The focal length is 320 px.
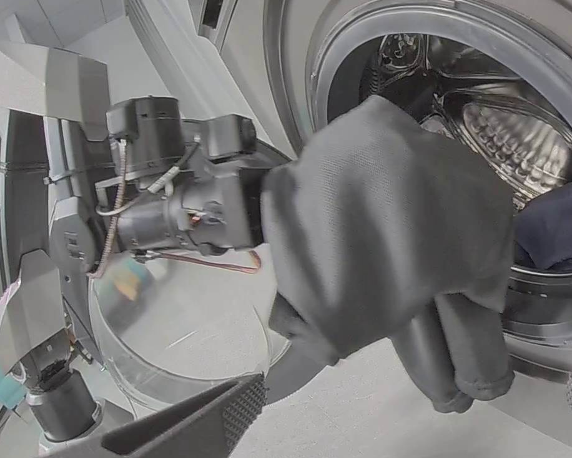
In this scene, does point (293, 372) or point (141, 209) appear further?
point (293, 372)

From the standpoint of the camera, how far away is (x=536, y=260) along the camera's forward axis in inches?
11.63

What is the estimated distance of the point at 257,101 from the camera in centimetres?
43.4

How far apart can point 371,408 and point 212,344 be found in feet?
1.320

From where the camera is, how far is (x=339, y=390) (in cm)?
77.5

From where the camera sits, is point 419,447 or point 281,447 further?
point 281,447

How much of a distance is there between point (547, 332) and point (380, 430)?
0.513 m

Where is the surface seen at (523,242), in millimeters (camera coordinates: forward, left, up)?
(311, -274, -19)

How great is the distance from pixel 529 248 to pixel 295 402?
0.743 meters

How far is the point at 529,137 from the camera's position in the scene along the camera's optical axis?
1.287ft

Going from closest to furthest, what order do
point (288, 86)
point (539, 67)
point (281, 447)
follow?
point (539, 67) → point (288, 86) → point (281, 447)

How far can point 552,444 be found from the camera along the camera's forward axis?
0.339m

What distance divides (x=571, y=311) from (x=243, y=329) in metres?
0.422

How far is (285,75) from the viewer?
1.097 ft

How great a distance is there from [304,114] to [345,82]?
0.091 metres

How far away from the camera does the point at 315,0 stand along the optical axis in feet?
0.710

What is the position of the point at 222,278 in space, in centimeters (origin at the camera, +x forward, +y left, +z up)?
(45.5, 8.7, -6.6)

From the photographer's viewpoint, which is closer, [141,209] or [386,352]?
[141,209]

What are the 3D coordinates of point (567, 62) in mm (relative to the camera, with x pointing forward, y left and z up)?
(90, -111, 72)

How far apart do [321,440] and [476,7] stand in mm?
820

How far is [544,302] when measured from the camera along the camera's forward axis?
246mm

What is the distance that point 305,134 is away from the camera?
1.276 ft

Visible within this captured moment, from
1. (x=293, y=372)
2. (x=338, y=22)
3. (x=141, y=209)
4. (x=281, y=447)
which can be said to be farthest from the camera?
(x=281, y=447)
